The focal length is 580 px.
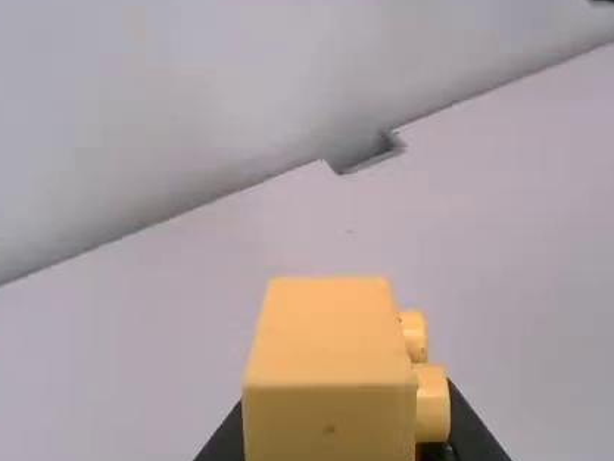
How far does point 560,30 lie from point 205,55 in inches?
14.02

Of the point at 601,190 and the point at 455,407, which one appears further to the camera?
the point at 601,190

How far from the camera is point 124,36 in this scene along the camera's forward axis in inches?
15.21

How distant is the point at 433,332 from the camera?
36.0 cm

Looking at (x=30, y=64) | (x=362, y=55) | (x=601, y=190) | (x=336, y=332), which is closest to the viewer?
(x=336, y=332)

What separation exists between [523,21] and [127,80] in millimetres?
359

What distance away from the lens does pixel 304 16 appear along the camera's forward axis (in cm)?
42.7

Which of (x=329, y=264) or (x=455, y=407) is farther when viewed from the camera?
(x=329, y=264)

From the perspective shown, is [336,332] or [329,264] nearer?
[336,332]

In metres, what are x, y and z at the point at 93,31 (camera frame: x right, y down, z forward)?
(-0.139, -0.130, 0.377)

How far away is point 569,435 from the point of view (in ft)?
1.000

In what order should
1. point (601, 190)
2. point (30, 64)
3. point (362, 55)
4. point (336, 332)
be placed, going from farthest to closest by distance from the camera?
point (362, 55) → point (601, 190) → point (30, 64) → point (336, 332)

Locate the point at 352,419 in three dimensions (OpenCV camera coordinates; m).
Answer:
(0.005, 0.021, 0.065)

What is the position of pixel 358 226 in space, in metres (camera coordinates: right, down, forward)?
(0.039, -0.004, 0.433)

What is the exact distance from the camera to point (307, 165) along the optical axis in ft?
1.608

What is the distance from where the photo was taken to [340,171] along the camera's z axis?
0.479m

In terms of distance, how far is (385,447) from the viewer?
2.58 inches

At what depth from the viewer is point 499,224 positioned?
412mm

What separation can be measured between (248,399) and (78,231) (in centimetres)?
44.1

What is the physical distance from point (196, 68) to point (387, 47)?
16.2 cm

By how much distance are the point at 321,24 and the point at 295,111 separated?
3.00 inches

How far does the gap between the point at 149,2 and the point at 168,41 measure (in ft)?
0.101

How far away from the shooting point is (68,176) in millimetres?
436
